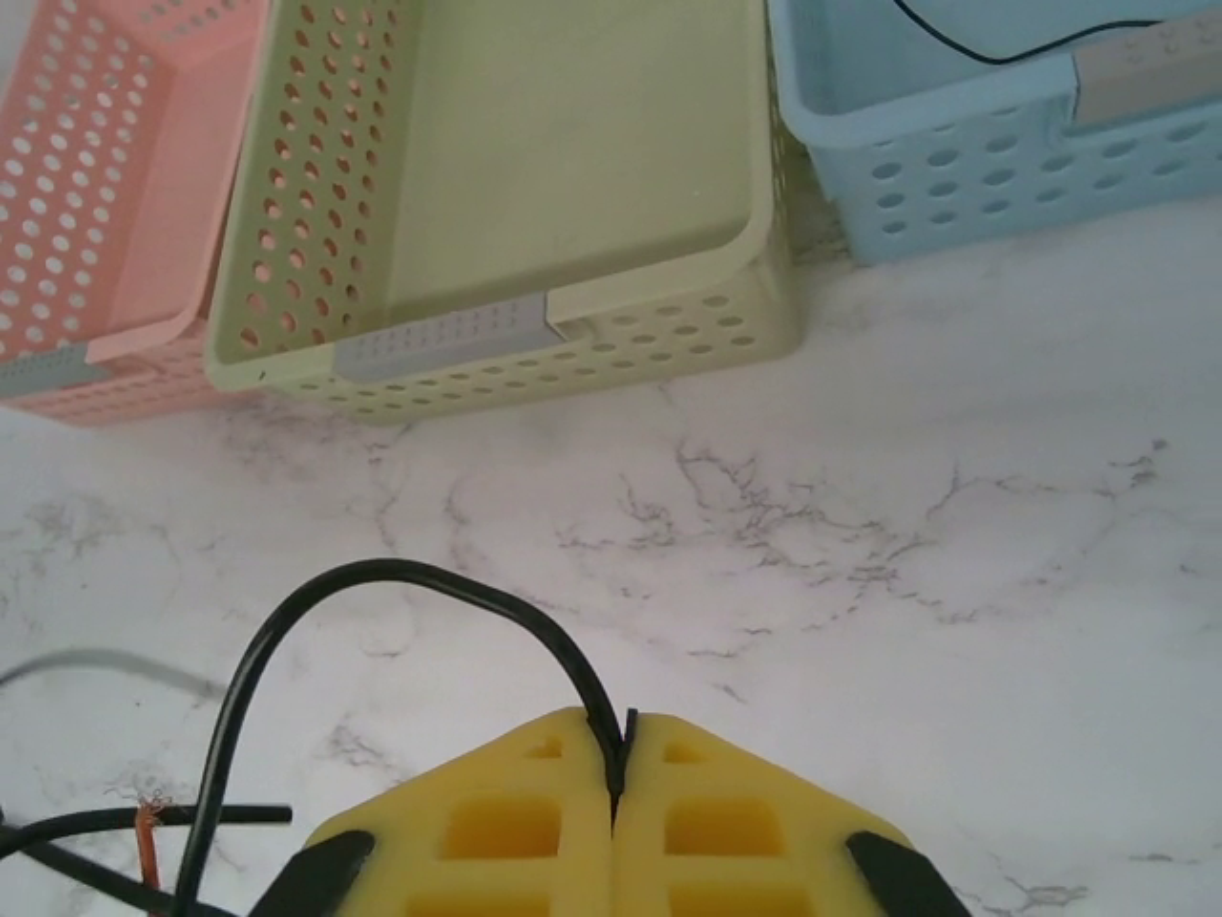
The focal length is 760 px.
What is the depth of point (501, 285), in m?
0.332
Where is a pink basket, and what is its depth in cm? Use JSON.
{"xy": [128, 90], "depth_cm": 48.1}
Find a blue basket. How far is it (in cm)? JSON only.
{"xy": [940, 151], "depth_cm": 19.8}
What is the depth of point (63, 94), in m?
0.448
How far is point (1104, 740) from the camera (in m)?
0.199
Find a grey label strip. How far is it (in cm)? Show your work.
Position in the image: (503, 329)
Endpoints: (439, 315), (451, 365)
Size in pixels = sqrt((451 - 439)^2 + (365 - 315)^2) = 51 px
Real size: about 1.6 cm
Depth = focal length * real size / size in pixels = 760 * 1.6 / 51 = 23.8 cm
